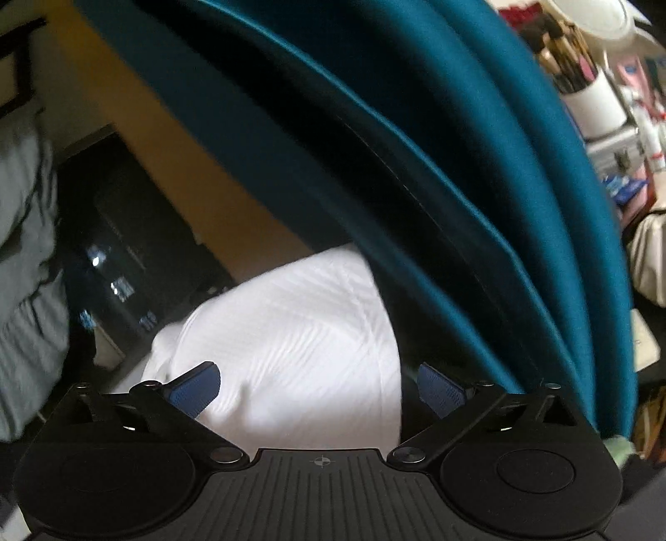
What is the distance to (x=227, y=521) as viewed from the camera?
42 millimetres

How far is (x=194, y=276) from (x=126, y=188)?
2.343ft

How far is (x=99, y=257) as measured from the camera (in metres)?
1.421

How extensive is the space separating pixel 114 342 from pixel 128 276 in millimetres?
374

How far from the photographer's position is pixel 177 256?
167.3 centimetres

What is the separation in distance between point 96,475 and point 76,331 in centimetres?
153.8

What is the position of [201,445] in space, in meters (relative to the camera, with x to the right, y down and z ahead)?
(-0.026, 0.035, 0.062)

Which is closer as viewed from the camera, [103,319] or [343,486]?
[343,486]

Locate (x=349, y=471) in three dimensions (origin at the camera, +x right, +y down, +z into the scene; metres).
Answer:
(0.006, 0.036, 0.056)

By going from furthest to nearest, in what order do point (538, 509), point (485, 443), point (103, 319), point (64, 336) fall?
point (103, 319) > point (64, 336) > point (485, 443) > point (538, 509)

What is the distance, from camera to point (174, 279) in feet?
5.374

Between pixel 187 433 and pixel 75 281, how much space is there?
1599mm

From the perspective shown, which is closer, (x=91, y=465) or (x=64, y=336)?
(x=91, y=465)

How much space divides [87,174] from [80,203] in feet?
0.697

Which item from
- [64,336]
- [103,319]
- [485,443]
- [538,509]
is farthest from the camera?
[103,319]

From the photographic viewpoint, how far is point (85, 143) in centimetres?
139.5

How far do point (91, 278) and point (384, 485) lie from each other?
5.932ft

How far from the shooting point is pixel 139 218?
1604mm

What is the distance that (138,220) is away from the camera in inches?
62.89

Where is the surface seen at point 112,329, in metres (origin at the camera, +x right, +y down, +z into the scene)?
(-1.071, 0.206, 1.386)

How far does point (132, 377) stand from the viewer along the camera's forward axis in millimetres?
1383

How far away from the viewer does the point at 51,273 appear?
928mm
